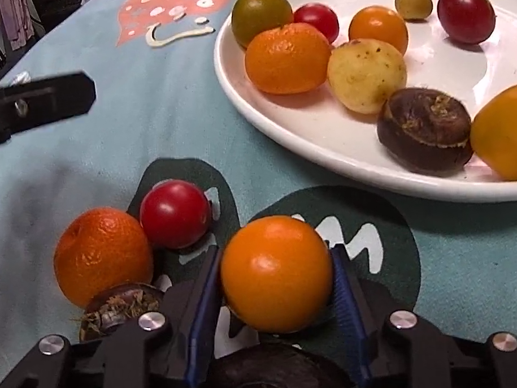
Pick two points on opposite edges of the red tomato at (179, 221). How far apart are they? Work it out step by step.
Physical span: about 2.9 cm
Edges: (161, 183), (190, 245)
Apparent span = sqrt((190 - 161)^2 + (245 - 183)^2) = 68 px
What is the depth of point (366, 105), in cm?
15.3
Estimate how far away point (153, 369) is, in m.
0.064
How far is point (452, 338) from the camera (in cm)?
7.3
